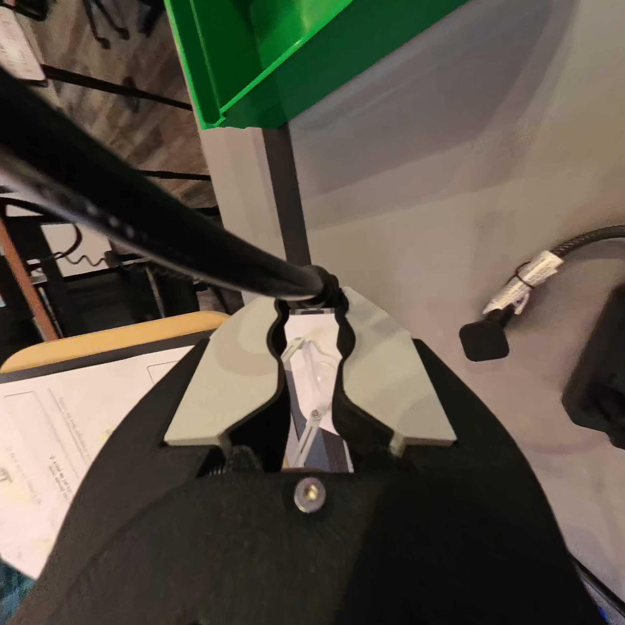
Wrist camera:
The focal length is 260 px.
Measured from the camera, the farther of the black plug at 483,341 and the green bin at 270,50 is the green bin.
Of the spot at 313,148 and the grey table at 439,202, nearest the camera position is the grey table at 439,202.
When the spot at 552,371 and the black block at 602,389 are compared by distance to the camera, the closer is the black block at 602,389.
